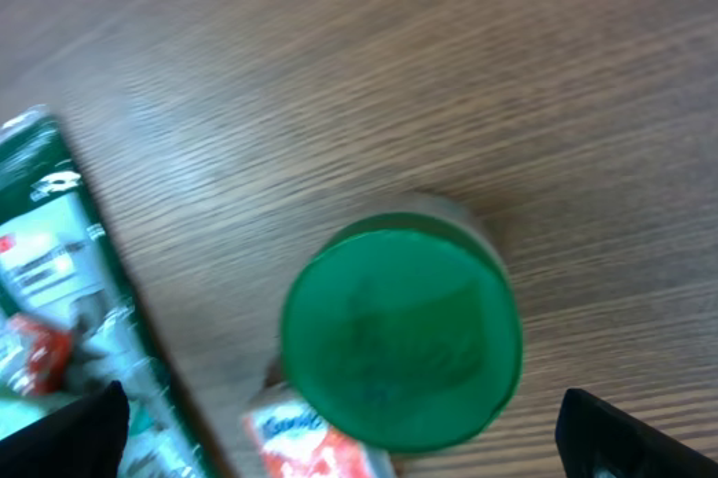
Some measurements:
The side of the gripper that the ribbed green lid is on is the right.
